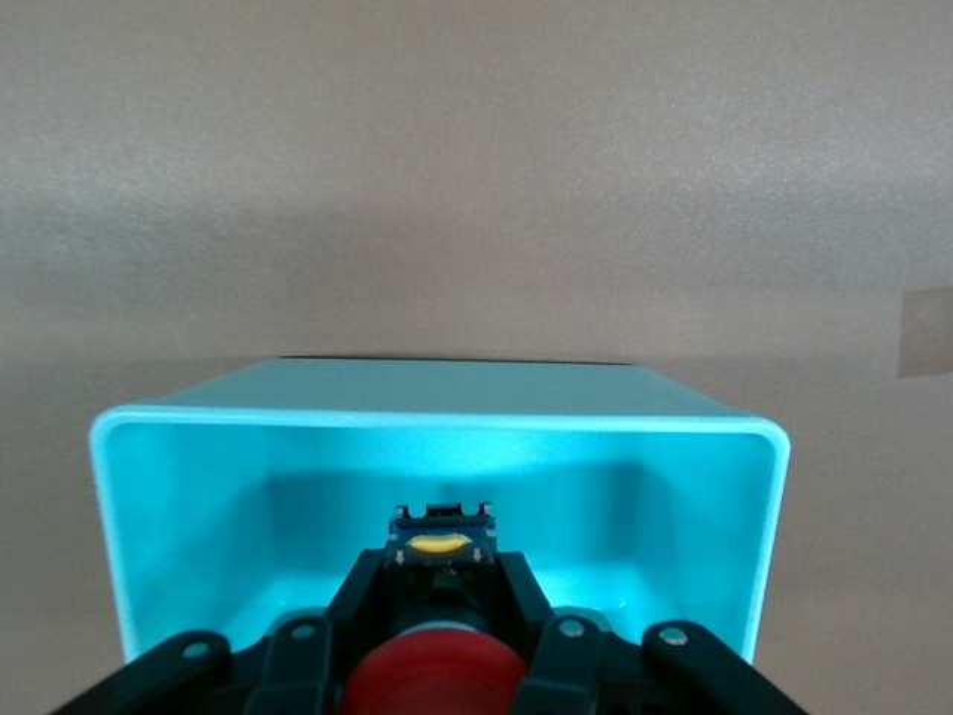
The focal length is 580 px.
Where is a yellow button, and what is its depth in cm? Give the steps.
Pixel: (428, 542)
Endpoints: (408, 545), (469, 542)
Span in pixels = sqrt((469 - 408)**2 + (545 - 542)**2) = 61 px
Real span ~ 1.5 cm
Distance from the camera = focal length * real span / span in pixels = 580 * 1.5 / 61 = 14.3 cm
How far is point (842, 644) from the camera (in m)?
0.217
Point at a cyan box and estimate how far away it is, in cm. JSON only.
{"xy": [249, 483], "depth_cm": 18.2}
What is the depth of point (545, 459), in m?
0.194
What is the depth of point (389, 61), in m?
0.165
